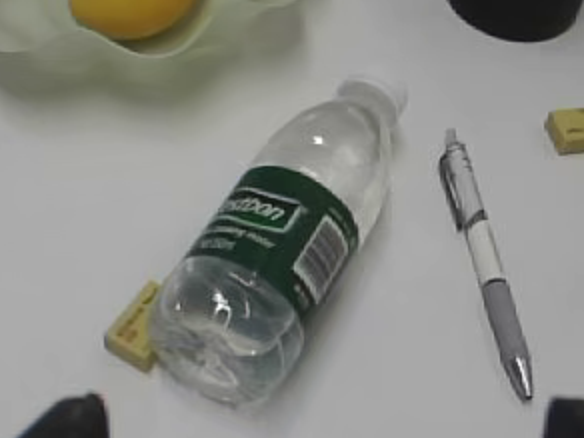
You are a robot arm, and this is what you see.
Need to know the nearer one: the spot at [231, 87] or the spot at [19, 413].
the spot at [19, 413]
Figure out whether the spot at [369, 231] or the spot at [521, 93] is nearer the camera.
the spot at [369, 231]
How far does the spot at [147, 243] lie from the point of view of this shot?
44.0 centimeters
